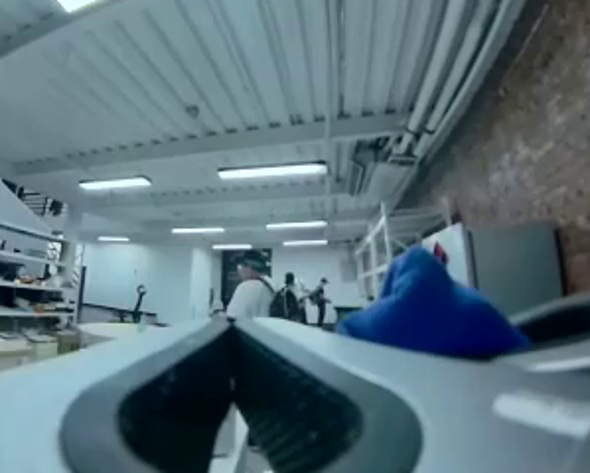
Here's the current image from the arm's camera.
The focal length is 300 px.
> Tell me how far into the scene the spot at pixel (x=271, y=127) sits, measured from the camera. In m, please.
2.911 m, roughly.
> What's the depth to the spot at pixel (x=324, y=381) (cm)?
Close to 8.1 cm.
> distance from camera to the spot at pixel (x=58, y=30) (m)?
It's roughly 1.082 m from the lens.
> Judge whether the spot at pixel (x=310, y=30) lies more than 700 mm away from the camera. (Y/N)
Y
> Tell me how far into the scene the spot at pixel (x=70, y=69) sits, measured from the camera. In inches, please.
Somewhere near 64.4 in.
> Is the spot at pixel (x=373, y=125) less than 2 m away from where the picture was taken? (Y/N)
N
